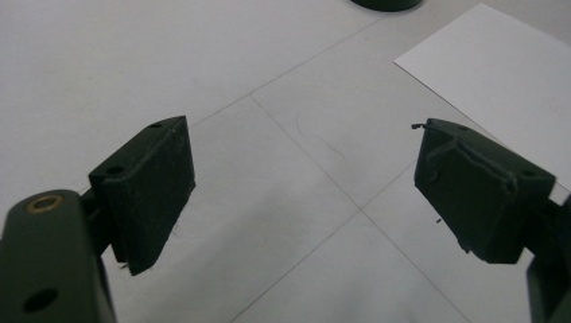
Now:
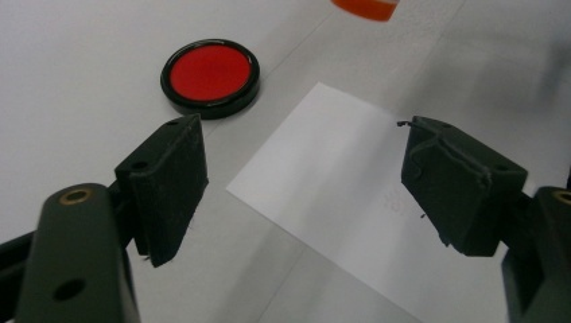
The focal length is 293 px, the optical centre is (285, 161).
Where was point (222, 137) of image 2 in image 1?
[389, 25]
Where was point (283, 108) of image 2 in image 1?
[445, 16]
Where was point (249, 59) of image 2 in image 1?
out of view
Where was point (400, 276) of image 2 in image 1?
[554, 159]
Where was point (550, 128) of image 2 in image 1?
out of view
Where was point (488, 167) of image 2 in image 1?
on the gripper
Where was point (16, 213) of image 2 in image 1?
[217, 39]
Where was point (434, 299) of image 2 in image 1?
out of view
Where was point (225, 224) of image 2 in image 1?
[392, 85]
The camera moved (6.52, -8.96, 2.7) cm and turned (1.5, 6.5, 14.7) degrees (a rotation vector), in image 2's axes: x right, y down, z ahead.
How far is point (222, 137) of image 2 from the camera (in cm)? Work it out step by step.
In image 1: (389, 25)
Lens distortion: small
Corrected for the turn = (389, 25) rotated by (-1.5, -6.5, -14.7) degrees = (317, 21)
Shift in y = 21 − 137 = -116 px
Pixels from centre = 21 − 161 = -140 px
Depth = (focal length × move down − pixels from centre × move ahead) / shift = (293 × (-8.96) − (-140) × 2.7) / (-116) = (-2625.28 − (-378)) / (-116) = -2247.28 / (-116) = 19.4 cm
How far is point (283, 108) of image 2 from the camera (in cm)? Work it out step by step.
In image 1: (445, 16)
Lens distortion: small
Corrected for the turn = (445, 16) rotated by (-1.5, -6.5, -14.7) degrees = (365, 2)
Shift in y = 2 − 108 = -106 px
Pixels from centre = 2 − 161 = -159 px
Depth = (focal length × move down − pixels from centre × move ahead) / shift = (293 × (-8.96) − (-159) × 2.7) / (-106) = (-2625.28 − (-429.3)) / (-106) = -2195.98 / (-106) = 20.7 cm
